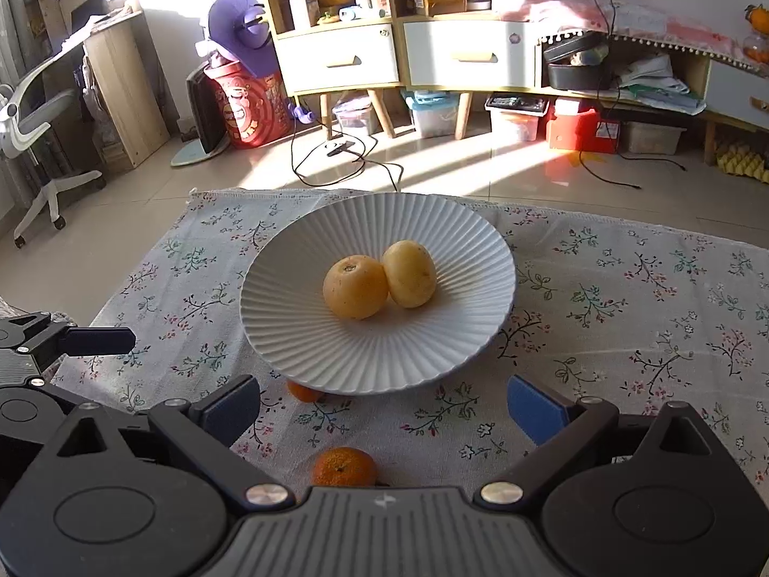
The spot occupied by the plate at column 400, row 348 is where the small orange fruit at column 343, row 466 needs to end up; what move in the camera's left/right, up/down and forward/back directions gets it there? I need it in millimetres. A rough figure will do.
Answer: Right: 34 millimeters, then up: 59 millimeters, then forward: 66 millimeters.
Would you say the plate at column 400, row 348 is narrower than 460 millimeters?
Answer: Yep.
